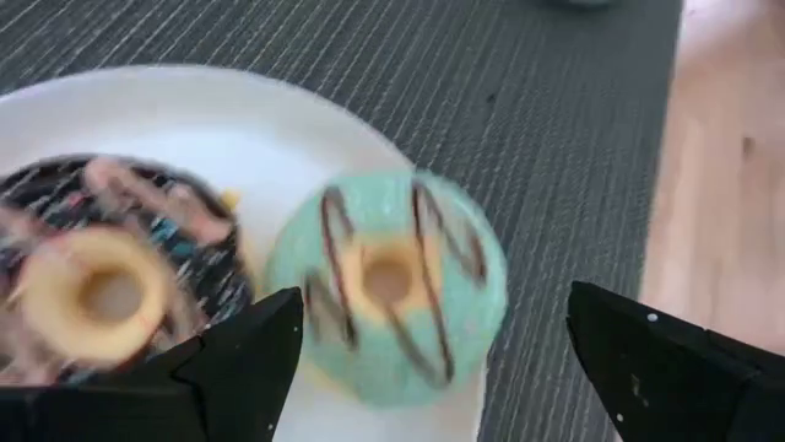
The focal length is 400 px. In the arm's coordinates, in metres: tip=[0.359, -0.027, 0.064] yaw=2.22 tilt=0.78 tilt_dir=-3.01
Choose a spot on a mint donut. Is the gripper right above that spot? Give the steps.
Mint donut: pixel (386, 289)
Where the gripper would land: (388, 305)
Offset right in the picture ~ 0.000 m
Offset up in the picture ~ 0.006 m
Picture right, in the arm's axes = (cos(yaw), sin(yaw)) = (cos(2.22), sin(2.22)) = (-0.605, 0.797)
Picture up, in the arm's axes = (-sin(yaw), cos(yaw)) = (-0.797, -0.605)
Move = offset right * picture right + offset up * picture up = 0.000 * (-0.605, 0.797) + 0.006 * (-0.797, -0.605) = (-0.005, -0.004) m
New position = tip + move = (0.359, -0.027) + (-0.005, -0.004) = (0.354, -0.031) m
Distance to move = sqrt((-0.005)**2 + (-0.004)**2) = 0.006 m
Lined up (within 0.02 m)? 0.006 < 0.02, so yes
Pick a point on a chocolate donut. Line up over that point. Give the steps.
Chocolate donut: pixel (111, 283)
Where the gripper would land: (388, 305)
Offset right in the picture ~ -0.081 m
Offset up in the picture ~ 0.004 m
Picture right, in the arm's axes = (cos(yaw), sin(yaw)) = (cos(2.22), sin(2.22)) = (-0.605, 0.797)
Picture up, in the arm's axes = (-sin(yaw), cos(yaw)) = (-0.797, -0.605)
Move = offset right * picture right + offset up * picture up = -0.081 * (-0.605, 0.797) + 0.004 * (-0.797, -0.605) = (0.046, -0.067) m
New position = tip + move = (0.359, -0.027) + (0.046, -0.067) = (0.405, -0.094) m
Distance to move = sqrt(0.046**2 + (-0.067)**2) = 0.081 m
Lined up before moving (within 0.02 m)? 0.081 >= 0.02, so no
